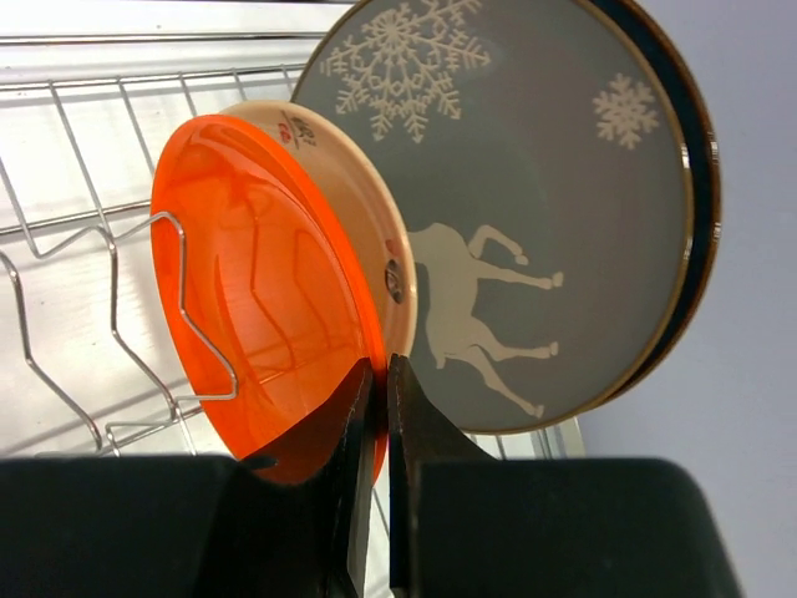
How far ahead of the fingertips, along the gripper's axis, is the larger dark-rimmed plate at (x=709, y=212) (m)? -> Looks like 0.051 m.
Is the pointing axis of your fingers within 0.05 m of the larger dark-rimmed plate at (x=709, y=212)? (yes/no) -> no
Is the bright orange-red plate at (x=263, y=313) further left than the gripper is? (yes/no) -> yes
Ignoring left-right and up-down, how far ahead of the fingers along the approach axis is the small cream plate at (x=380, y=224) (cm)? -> Roughly 6.6 cm.
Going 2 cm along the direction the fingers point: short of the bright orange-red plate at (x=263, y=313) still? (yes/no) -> yes
